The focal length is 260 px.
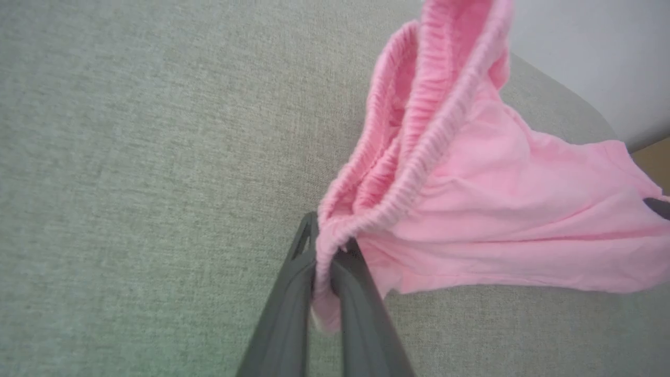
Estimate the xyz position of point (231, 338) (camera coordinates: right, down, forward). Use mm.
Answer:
(-41, 63, 104)

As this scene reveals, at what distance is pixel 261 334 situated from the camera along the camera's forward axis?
0.06m

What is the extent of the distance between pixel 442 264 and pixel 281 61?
0.479 feet

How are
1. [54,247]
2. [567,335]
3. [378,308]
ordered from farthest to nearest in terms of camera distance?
1. [567,335]
2. [54,247]
3. [378,308]

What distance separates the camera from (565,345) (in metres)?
0.17

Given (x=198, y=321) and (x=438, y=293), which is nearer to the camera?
(x=198, y=321)

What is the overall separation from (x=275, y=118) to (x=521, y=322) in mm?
196

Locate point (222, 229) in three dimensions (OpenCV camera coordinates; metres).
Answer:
(-0.047, 0.020, 0.112)

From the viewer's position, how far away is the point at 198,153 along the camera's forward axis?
0.12 metres

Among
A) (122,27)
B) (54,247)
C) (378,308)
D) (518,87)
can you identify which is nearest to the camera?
(378,308)

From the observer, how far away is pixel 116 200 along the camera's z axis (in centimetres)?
10.1

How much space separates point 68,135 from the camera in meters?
0.10

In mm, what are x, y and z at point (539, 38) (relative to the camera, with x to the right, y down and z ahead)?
(444, -309, 531)

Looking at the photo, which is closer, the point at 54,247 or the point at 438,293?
the point at 54,247

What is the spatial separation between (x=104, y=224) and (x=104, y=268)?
16 mm

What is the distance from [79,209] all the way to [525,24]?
2.369 ft

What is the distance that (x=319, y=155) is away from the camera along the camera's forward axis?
0.14 m

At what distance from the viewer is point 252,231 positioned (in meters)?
0.12

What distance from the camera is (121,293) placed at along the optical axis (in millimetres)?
94

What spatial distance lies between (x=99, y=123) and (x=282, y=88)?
0.280ft

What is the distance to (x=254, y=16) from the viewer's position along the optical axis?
0.16m

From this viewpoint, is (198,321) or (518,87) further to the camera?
(518,87)

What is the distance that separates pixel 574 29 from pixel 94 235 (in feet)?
2.62
